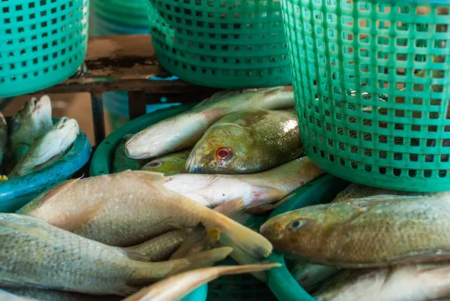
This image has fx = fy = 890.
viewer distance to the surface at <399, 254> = 982 millimetres
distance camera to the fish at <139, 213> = 1122 millimetres
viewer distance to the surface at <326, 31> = 1060 millimetres
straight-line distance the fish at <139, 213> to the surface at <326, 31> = 325 millimetres
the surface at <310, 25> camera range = 1079 millimetres
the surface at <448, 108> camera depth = 1052 millimetres
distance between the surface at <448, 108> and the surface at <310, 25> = 192 millimetres
